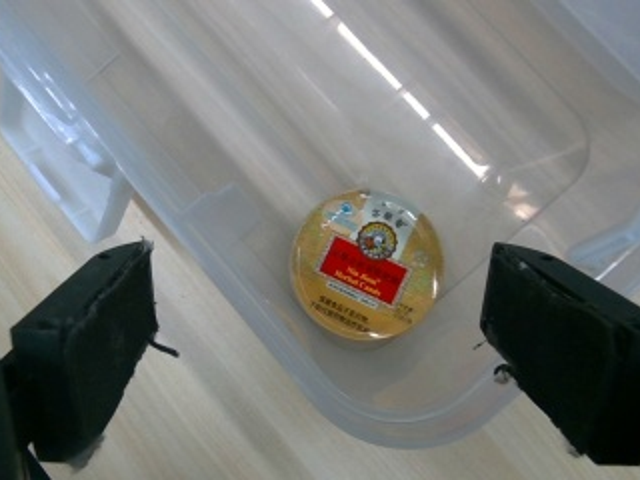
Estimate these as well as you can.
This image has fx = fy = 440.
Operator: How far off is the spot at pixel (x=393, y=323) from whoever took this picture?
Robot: around 19.8 centimetres
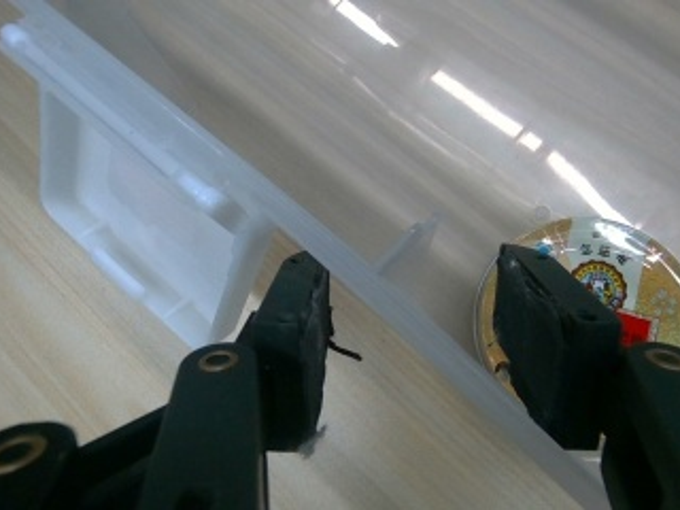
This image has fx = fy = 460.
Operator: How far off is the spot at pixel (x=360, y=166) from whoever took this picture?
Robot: around 18.7 centimetres
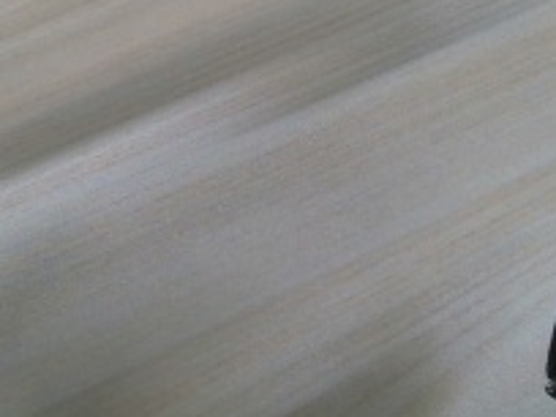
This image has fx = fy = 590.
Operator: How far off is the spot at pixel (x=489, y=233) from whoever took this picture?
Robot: around 13.4 centimetres
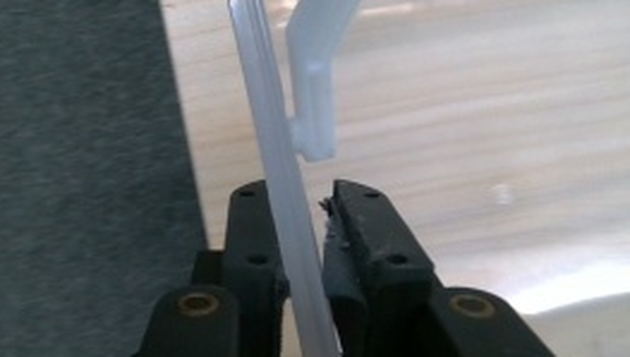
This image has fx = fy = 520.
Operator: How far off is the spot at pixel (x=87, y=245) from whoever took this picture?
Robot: around 75.1 centimetres
